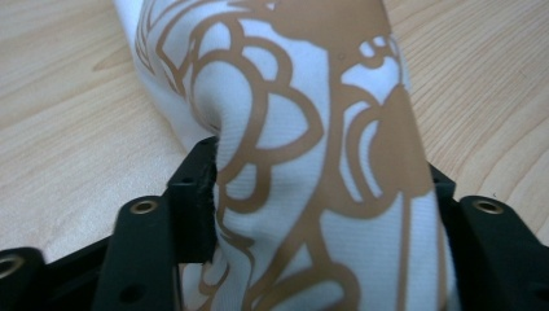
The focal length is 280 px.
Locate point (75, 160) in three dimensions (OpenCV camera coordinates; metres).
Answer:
(-0.090, 0.002, 0.126)

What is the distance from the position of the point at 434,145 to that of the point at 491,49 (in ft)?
0.291

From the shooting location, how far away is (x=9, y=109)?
5.18 inches

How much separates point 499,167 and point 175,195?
6.36 inches

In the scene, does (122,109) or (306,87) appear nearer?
(306,87)

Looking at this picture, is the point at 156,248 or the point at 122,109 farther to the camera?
the point at 122,109

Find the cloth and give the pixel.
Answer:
(311, 97)

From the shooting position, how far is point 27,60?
0.467ft

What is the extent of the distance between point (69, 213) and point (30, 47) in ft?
0.310

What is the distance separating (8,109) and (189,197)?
0.405 ft

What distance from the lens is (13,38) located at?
0.146 m

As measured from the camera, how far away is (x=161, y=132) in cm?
13.5

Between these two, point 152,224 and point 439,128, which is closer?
point 152,224

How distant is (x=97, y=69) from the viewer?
14.4cm

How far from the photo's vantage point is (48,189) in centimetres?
12.0

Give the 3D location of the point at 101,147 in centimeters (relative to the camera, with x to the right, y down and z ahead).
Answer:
(-8.0, -0.4, 12.9)

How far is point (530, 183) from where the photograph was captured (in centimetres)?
14.5

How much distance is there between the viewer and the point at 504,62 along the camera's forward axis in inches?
6.92
